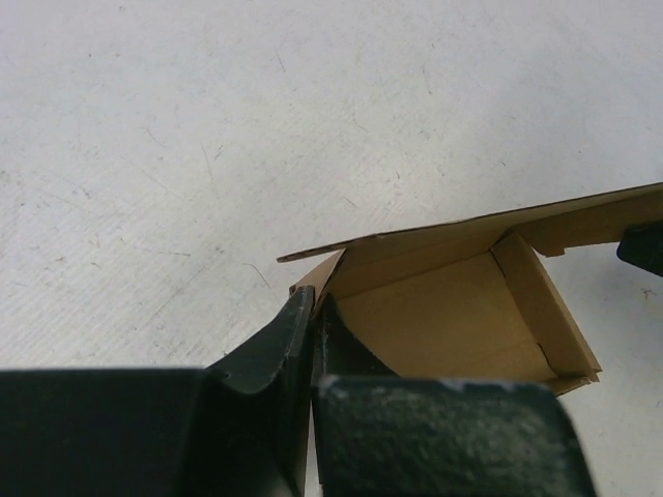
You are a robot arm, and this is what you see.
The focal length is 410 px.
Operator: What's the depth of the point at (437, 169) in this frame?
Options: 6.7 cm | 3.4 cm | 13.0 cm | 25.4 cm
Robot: 25.4 cm
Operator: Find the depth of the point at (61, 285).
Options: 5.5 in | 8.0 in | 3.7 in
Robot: 8.0 in
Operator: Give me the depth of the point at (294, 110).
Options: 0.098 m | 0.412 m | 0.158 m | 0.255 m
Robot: 0.255 m
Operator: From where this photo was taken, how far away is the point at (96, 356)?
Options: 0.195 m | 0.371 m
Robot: 0.195 m
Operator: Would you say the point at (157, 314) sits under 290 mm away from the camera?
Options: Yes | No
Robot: Yes
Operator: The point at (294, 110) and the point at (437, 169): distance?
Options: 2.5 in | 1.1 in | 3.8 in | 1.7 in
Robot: 3.8 in
